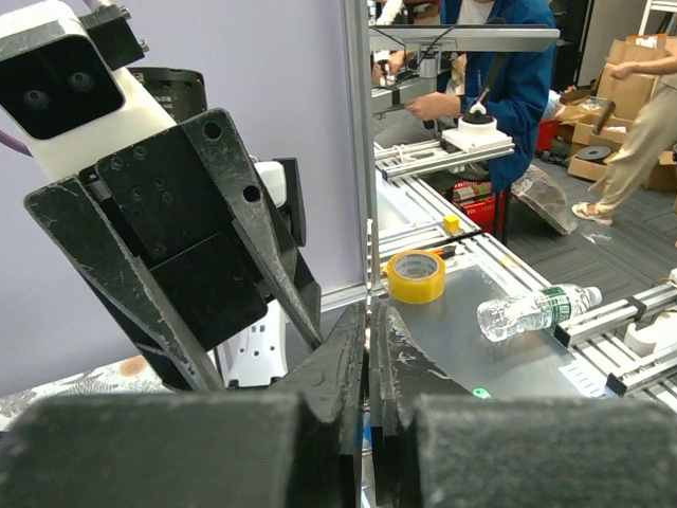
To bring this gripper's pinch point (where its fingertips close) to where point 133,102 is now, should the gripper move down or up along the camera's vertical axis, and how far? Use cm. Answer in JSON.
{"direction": "up", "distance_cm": 8.8}

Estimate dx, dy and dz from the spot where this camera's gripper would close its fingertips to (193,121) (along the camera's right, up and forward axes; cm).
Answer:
(-7.3, 7.7, 5.1)

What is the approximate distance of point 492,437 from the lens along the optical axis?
3.1 cm

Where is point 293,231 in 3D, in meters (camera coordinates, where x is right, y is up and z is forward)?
(-0.057, 0.029, 0.603)

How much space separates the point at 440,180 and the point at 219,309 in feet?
4.33

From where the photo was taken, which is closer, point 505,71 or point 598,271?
point 505,71

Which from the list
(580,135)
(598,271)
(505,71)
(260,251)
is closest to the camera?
(260,251)

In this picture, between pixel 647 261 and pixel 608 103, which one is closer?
pixel 647 261

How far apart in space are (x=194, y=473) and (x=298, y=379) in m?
0.05

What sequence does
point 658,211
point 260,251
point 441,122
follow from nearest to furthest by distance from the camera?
point 260,251, point 441,122, point 658,211

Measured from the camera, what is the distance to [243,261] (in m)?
0.23

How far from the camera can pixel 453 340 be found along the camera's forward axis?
724mm

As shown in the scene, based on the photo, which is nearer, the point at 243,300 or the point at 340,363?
the point at 340,363

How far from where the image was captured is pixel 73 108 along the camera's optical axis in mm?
201

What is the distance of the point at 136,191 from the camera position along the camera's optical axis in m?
0.21

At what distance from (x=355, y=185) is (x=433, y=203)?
385 mm

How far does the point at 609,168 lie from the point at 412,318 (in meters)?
2.08

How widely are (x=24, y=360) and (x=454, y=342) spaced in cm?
66.7

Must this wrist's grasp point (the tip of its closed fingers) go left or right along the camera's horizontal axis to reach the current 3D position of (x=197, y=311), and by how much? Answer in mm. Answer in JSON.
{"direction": "left", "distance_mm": 80}

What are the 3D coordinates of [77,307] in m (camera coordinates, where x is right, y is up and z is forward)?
(-0.391, -0.081, 0.719)

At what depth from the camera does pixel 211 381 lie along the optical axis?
0.18 m

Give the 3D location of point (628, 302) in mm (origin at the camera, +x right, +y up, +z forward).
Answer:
(484, -80, 712)

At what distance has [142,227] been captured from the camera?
210 mm

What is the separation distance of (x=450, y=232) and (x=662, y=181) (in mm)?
2404

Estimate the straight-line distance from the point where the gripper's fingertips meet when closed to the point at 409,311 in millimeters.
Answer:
656

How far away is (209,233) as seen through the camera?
0.726ft

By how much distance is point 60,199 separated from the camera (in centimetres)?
18.8
